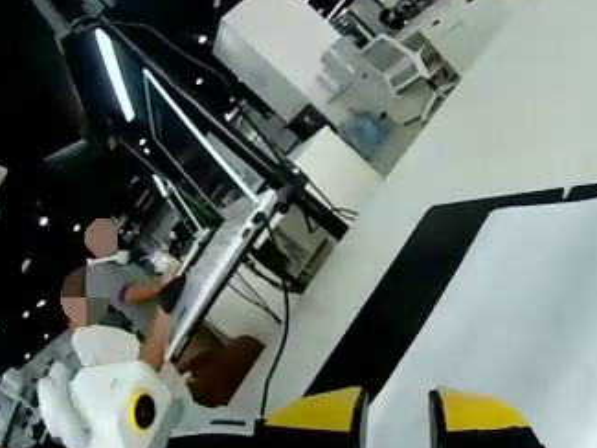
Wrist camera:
closer to camera (the spot at [338, 90] vs the spot at [158, 404]) - the spot at [158, 404]
nearer to lens (the spot at [349, 79] / the spot at [375, 234]) - the spot at [375, 234]
the spot at [349, 79] to the spot at [261, 56] dist - 1.2m
the spot at [261, 56] depth - 4.2m
camera depth of the spot at [270, 94] - 4.7m
